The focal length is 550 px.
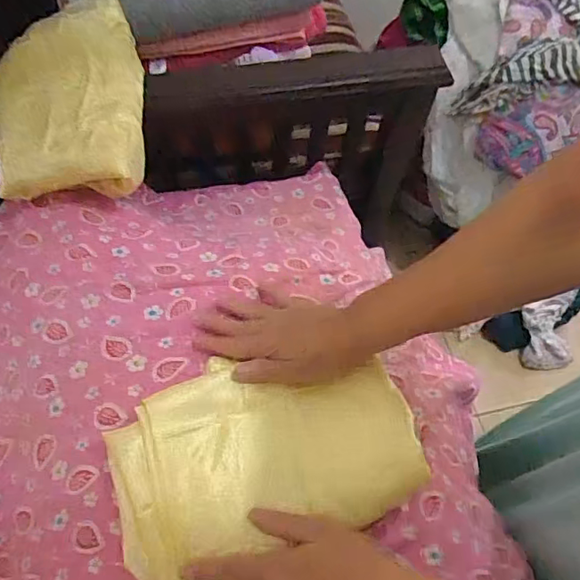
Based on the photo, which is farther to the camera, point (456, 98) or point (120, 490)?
point (456, 98)

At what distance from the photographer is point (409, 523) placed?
44.0 cm

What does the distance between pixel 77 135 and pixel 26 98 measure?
8.5cm

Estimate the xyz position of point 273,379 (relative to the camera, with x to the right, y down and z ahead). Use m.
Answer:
(-0.014, 0.076, 0.463)

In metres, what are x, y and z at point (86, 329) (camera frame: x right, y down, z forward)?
(-0.194, 0.037, 0.517)

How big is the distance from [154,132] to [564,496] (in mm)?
642

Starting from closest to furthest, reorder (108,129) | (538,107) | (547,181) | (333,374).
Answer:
1. (547,181)
2. (333,374)
3. (108,129)
4. (538,107)

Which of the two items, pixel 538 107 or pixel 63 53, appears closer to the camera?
pixel 63 53

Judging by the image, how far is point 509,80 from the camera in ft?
2.849

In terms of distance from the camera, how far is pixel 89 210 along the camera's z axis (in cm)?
61.6

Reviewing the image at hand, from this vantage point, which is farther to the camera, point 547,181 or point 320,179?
point 320,179

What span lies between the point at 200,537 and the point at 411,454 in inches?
6.77

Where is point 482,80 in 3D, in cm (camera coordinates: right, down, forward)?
(30.6, -33.3, 89.2)

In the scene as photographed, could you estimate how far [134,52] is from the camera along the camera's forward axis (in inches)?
26.45

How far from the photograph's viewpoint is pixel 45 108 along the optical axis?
592 mm

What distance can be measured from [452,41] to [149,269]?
26.90 inches

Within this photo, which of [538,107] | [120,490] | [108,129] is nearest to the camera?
[120,490]

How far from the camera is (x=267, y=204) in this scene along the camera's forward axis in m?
0.754

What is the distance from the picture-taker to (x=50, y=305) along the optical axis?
0.539 metres

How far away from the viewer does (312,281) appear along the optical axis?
573mm

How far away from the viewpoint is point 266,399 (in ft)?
1.498

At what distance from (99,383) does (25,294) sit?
0.463ft

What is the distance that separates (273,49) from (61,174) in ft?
1.343
